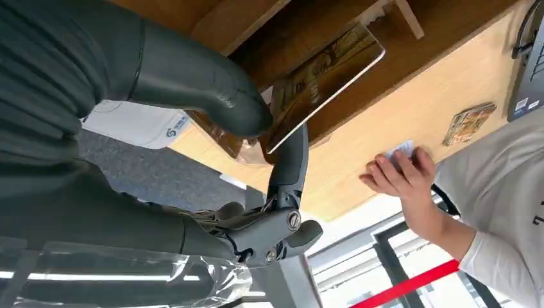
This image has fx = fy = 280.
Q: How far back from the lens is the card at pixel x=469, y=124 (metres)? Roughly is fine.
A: About 0.46 metres.
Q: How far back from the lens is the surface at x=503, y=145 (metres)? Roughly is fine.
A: About 0.71 metres.
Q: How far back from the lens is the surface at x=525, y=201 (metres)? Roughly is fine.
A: About 0.67 metres.
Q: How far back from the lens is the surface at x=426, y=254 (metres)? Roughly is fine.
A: About 3.29 metres.
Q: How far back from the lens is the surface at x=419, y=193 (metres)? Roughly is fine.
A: About 0.52 metres.
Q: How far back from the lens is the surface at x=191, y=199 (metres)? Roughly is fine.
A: About 1.76 metres.
